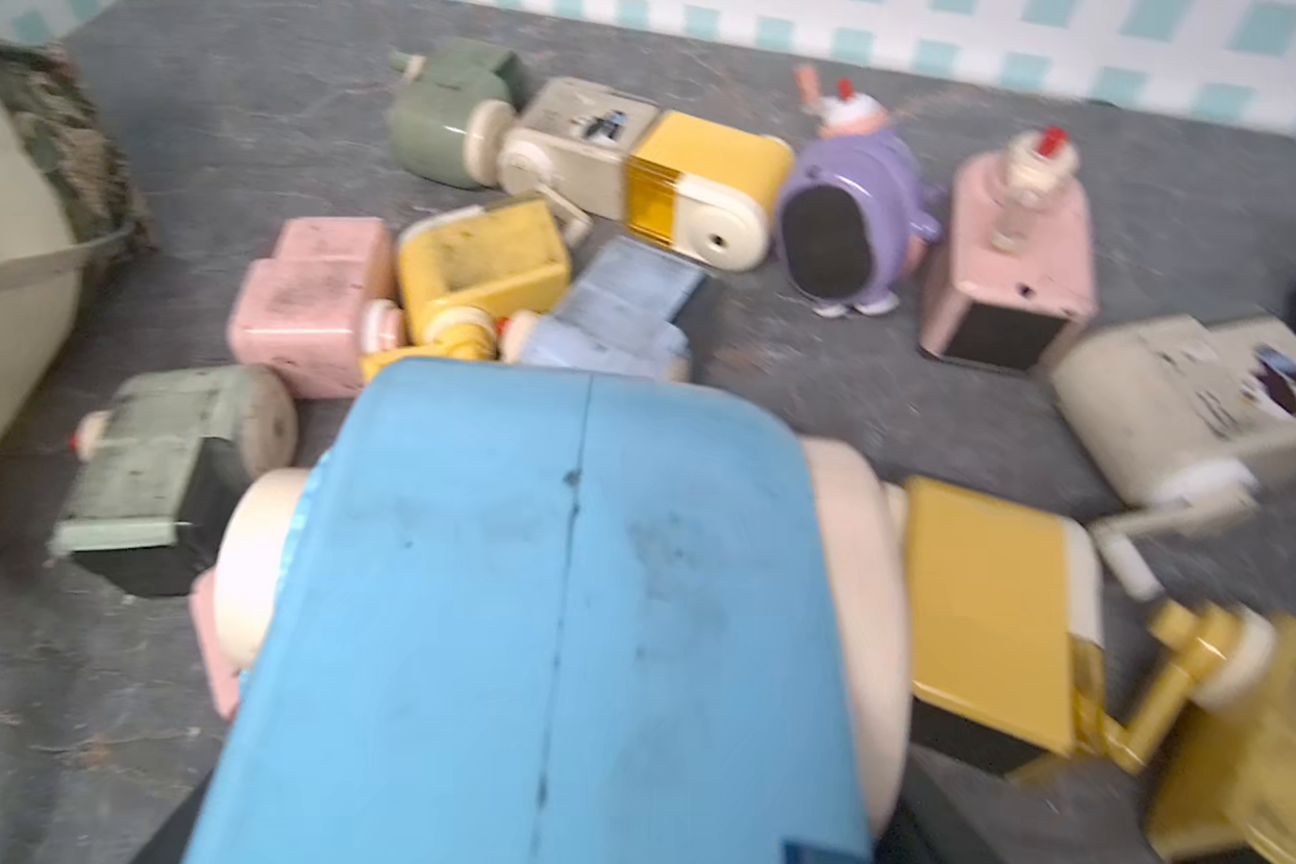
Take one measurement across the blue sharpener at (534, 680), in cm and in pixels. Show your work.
True size: about 5.7 cm
Edge pixels: (243, 680), (845, 680)
Apparent size = 845 - 243 = 602 px
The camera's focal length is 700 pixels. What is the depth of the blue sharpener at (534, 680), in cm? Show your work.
Depth = focal length * true size / apparent size = 700 * 5.7 / 602 = 6.6 cm
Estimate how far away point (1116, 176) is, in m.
0.44
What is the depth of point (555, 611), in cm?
6.9
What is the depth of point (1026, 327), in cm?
31.5
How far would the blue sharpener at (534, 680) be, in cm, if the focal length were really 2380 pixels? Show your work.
Depth = focal length * true size / apparent size = 2380 * 5.7 / 602 = 22.5 cm
